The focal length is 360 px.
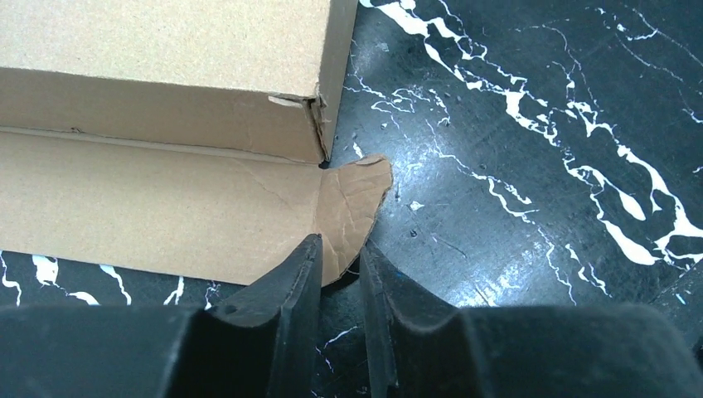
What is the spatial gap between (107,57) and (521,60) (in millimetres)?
186

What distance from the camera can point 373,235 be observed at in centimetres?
16.7

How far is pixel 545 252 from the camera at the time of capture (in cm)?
16.2

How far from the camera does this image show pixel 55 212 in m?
0.174

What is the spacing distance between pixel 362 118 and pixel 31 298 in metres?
0.179

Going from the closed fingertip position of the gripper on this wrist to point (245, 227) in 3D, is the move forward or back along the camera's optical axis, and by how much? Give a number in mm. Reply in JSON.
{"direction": "forward", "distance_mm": 19}

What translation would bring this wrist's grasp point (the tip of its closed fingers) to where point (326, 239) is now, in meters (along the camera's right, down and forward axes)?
(-0.006, -0.002, 0.003)

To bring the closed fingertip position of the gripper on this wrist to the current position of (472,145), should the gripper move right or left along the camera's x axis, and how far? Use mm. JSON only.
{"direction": "right", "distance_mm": 65}

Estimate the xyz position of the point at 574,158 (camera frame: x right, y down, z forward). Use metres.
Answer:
(0.110, -0.021, 0.171)

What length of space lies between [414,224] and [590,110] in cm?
10.6

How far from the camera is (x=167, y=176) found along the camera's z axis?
0.176m

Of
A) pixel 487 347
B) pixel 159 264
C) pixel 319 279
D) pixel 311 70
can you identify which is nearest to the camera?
pixel 487 347

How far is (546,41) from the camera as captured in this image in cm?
18.6

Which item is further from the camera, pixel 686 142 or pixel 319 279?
pixel 686 142

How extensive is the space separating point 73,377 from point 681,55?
0.262 metres

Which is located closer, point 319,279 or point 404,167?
point 319,279

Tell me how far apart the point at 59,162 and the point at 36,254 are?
1.85 inches

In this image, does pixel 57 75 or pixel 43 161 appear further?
pixel 43 161

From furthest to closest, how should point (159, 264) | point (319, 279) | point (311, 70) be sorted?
point (159, 264) > point (319, 279) > point (311, 70)

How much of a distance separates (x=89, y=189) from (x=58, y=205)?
1.6 centimetres

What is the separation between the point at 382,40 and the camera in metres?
0.190

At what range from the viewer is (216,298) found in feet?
0.535

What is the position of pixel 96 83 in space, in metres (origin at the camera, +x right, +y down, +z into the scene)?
(-0.087, -0.042, 0.124)

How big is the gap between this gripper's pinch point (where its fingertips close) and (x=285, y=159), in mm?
51

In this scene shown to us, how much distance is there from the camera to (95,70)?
0.121 metres

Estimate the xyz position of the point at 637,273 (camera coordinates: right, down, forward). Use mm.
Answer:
(130, 32, 158)

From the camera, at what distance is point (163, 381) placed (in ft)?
0.097
